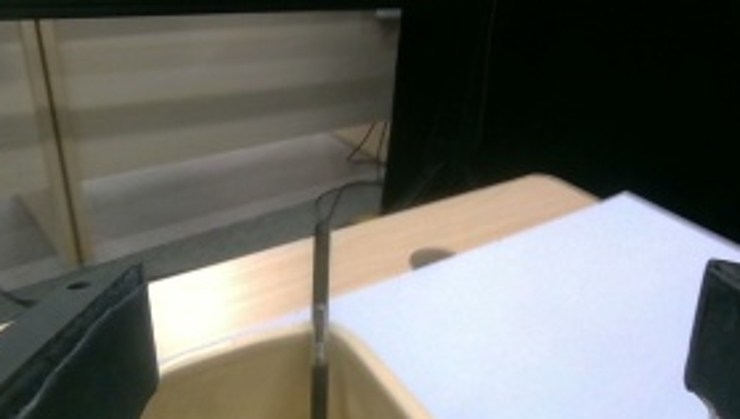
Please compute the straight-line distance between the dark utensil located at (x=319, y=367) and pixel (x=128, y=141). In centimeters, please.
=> 132.1 cm
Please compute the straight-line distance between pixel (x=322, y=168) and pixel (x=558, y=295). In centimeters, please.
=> 162.8 cm
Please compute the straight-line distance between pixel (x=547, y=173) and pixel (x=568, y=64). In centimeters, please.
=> 24.9 cm
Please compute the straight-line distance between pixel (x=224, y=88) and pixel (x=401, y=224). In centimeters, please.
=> 108.5 cm
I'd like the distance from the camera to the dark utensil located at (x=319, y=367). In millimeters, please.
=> 196 mm
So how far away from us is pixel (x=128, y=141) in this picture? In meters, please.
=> 1.372 m
